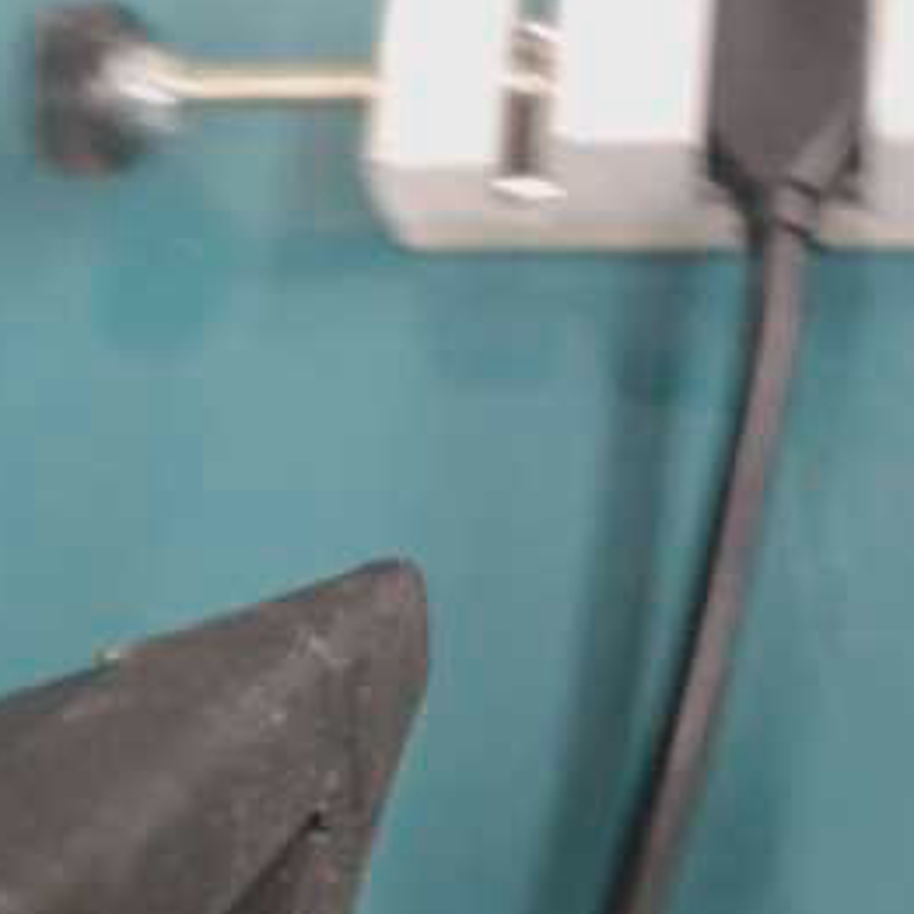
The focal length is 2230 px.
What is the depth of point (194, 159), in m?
0.246
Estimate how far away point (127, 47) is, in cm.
22.7
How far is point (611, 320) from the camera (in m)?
0.234
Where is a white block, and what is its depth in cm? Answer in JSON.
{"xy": [453, 8], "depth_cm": 22.8}
